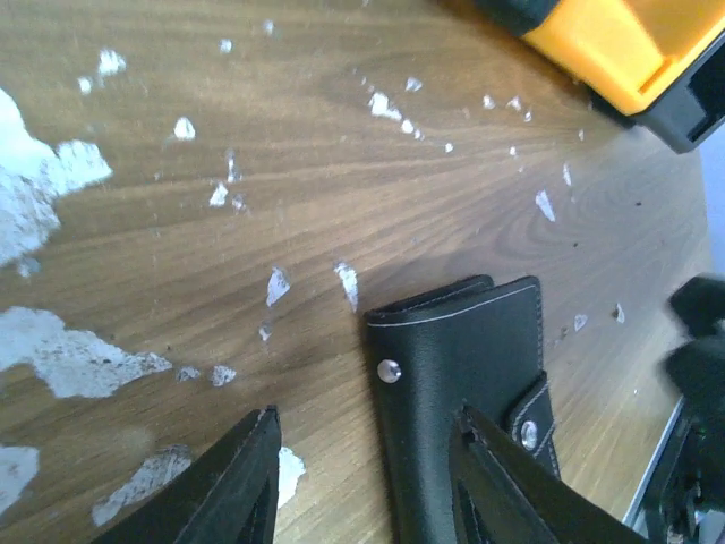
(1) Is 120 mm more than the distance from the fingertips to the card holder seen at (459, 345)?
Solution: yes
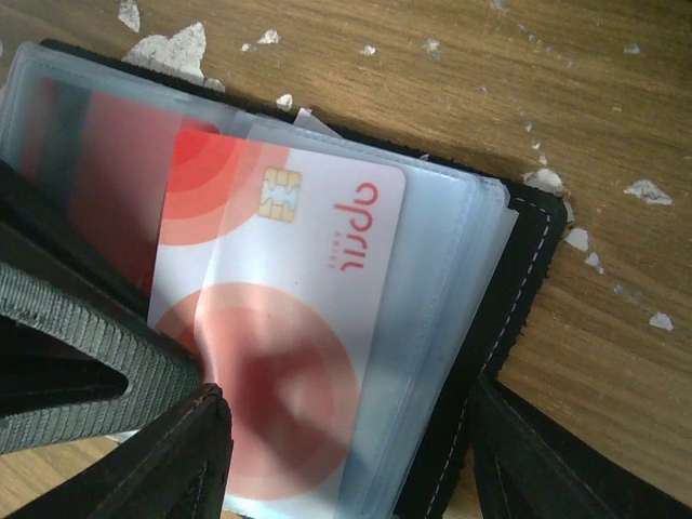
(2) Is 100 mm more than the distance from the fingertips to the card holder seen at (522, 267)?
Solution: yes
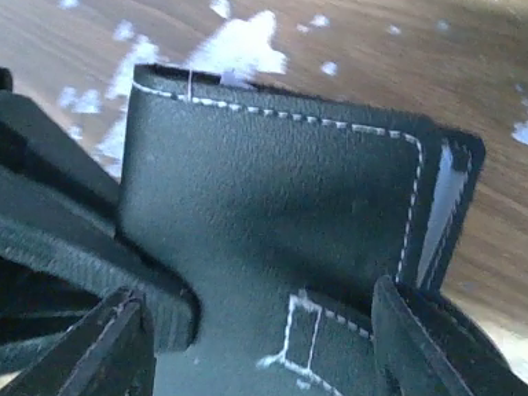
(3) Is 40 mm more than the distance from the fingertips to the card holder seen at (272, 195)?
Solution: yes
